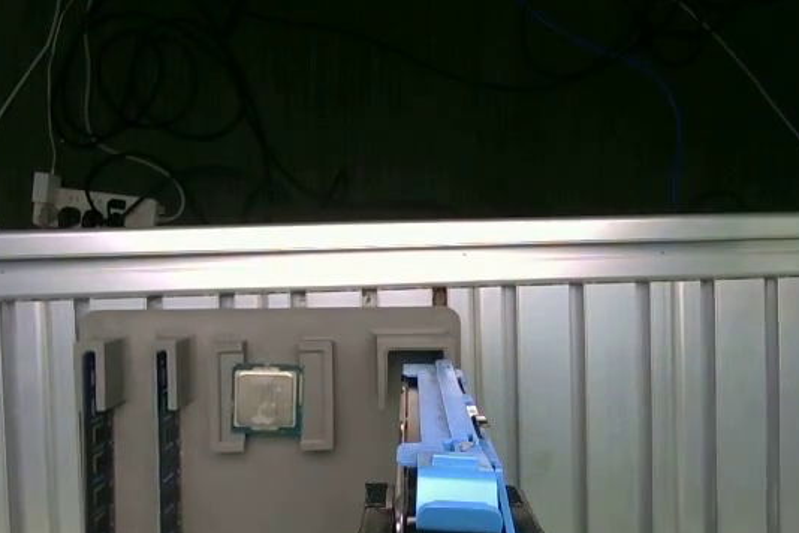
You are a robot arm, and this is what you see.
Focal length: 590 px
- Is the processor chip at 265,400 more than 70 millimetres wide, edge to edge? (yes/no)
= no
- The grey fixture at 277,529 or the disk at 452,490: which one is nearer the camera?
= disk
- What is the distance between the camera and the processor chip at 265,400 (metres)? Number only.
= 0.314
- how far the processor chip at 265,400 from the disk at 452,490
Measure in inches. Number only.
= 8.3
